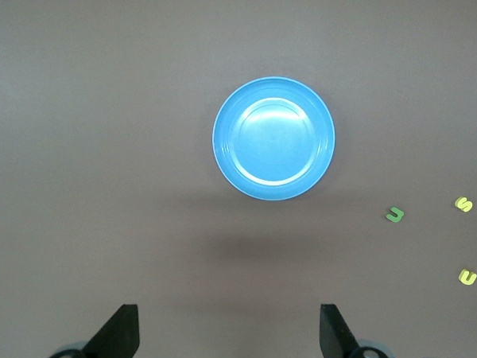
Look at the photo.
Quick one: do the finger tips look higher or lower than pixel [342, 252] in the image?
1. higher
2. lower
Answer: 2
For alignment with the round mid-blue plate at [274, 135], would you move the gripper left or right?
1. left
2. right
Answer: 2
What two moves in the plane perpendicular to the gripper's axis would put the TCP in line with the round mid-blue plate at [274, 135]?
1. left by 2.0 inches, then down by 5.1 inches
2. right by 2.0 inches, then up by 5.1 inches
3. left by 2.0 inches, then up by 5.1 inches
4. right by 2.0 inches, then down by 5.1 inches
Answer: 2
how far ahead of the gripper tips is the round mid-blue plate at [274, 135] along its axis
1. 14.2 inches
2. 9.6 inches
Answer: 1
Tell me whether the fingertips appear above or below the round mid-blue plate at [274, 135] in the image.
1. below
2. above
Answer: 1
